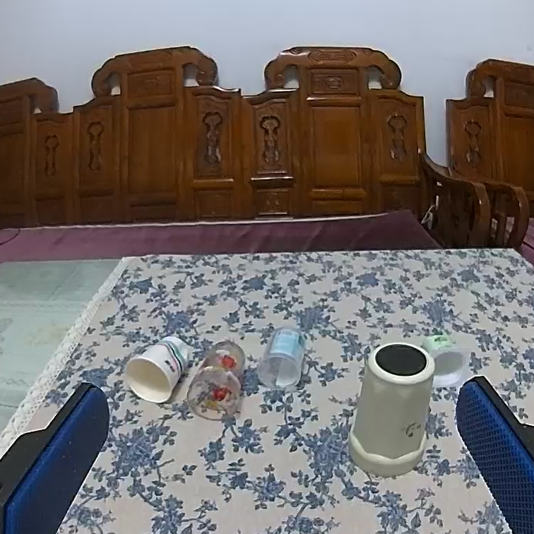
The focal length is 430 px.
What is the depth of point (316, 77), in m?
1.56
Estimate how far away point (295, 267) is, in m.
0.96
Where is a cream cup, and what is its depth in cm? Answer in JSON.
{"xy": [391, 418], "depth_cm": 40.8}
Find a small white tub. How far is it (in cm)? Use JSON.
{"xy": [448, 362], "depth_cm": 56.6}
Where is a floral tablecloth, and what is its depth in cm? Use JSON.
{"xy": [285, 524], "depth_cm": 38.3}
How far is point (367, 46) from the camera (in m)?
1.54
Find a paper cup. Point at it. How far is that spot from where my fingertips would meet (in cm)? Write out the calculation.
Where the fingertips would meet: pixel (283, 375), depth ~ 13.1 cm
Paper cup: pixel (158, 366), depth ~ 54.1 cm
Forward = object depth - fingertip depth = 54.1 - 13.1 = 41.0 cm
Right of the fingertips ~ -16.5 cm
Down from the fingertips ~ 10.2 cm
Distance = sqrt(forward**2 + right**2 + down**2) = sqrt(41.0**2 + (-16.5)**2 + 10.2**2) = 45.4 cm
